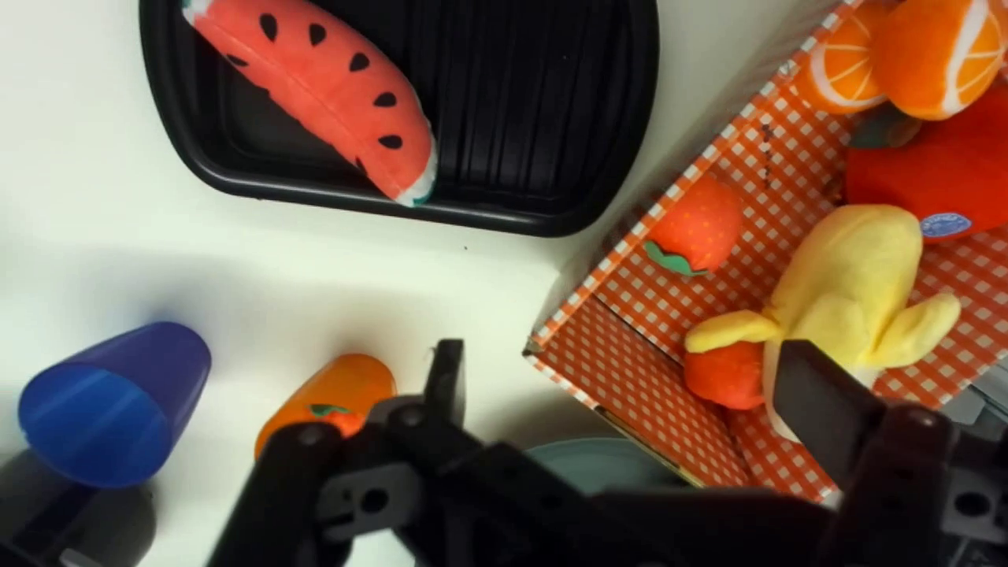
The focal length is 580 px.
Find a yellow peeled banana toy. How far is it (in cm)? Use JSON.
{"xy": [859, 259], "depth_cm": 26.9}
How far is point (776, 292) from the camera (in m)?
0.305
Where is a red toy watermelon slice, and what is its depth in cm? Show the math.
Position in the image: (338, 102)
Opposite edges: (290, 116), (360, 34)
Span in the image = √((360 − 290)² + (116 − 34)²) = 108 px
Real span ≈ 5.3 cm
Distance from the camera = focal length × real span / span in the image = 580 × 5.3 / 108 = 28.5 cm
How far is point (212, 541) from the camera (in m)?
0.438
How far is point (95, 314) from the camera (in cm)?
37.0
